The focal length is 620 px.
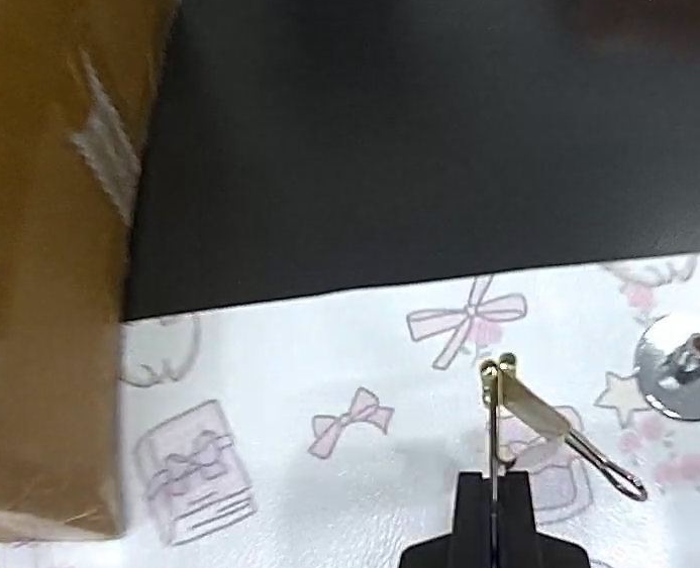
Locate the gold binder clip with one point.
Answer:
(522, 405)

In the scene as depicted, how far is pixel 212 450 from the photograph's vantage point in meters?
0.198

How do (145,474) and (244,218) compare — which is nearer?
(145,474)

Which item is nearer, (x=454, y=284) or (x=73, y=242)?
(x=73, y=242)

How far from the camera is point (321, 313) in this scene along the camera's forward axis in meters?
0.215

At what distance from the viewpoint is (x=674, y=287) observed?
0.200 m

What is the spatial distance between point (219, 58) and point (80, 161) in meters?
0.115

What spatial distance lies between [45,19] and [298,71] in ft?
0.421

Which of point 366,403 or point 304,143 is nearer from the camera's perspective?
point 366,403

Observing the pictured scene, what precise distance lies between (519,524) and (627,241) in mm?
147

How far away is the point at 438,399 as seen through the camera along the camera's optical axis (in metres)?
0.195

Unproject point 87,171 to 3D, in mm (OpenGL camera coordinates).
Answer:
(-93, 39, -200)

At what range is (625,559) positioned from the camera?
162 millimetres

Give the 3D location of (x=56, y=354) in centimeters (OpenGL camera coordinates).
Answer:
(-8.8, -1.9, -16.8)

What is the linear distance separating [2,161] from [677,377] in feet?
0.712

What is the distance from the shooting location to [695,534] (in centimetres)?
16.1

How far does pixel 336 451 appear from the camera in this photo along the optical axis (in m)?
0.192

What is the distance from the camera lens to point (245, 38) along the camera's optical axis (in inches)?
11.36
